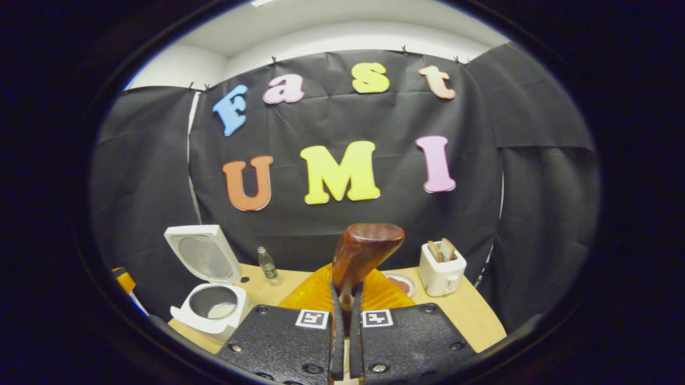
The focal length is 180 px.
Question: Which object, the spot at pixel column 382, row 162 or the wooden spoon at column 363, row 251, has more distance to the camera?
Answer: the spot at pixel column 382, row 162

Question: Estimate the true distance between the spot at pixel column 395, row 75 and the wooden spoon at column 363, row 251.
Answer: 1.104m

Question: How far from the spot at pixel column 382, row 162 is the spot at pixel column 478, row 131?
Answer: 0.650m

